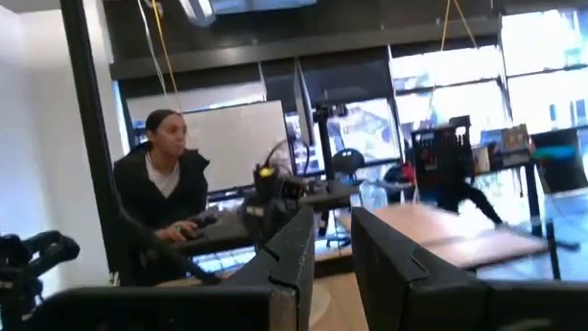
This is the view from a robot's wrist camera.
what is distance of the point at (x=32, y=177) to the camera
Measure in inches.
About 104.5 inches
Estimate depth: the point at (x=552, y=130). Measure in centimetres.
About 302.5 centimetres
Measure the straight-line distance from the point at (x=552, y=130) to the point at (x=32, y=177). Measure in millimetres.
About 4842 millimetres
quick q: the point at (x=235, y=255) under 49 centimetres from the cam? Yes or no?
No
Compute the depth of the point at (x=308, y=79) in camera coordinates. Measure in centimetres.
About 362.1 centimetres
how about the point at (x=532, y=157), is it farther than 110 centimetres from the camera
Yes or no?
Yes
